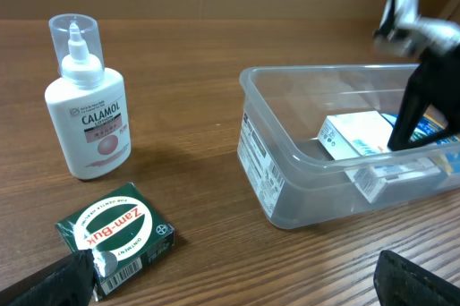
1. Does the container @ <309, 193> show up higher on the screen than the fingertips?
yes
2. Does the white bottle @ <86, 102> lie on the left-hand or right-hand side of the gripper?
left
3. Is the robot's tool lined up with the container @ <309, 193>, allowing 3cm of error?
no
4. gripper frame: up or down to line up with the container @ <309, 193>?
down
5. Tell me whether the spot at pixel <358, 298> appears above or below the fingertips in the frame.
below
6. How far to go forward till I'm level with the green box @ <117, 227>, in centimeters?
10.1cm
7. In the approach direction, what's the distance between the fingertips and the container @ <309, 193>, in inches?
4.7in
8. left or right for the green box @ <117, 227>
left
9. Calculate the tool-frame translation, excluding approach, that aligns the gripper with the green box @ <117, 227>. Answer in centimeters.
8.9cm left; 6.6cm down
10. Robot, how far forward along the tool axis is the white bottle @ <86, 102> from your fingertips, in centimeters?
14.4cm
